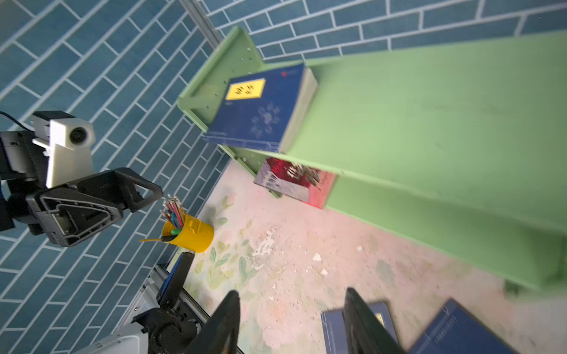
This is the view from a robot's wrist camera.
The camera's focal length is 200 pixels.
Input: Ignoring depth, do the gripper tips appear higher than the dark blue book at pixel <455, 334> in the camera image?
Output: Yes.
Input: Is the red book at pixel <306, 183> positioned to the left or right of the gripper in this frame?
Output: Right, that's it.
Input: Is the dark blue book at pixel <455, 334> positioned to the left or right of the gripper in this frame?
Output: Right, that's it.
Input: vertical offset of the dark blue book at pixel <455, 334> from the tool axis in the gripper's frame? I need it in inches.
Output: Go 10 inches down.
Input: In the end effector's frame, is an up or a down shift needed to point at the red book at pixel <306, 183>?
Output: It's down in the gripper's frame.
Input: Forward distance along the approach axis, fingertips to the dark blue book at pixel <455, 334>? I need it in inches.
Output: 5 inches.
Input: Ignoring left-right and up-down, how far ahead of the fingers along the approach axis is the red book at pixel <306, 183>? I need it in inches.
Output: Something like 12 inches.
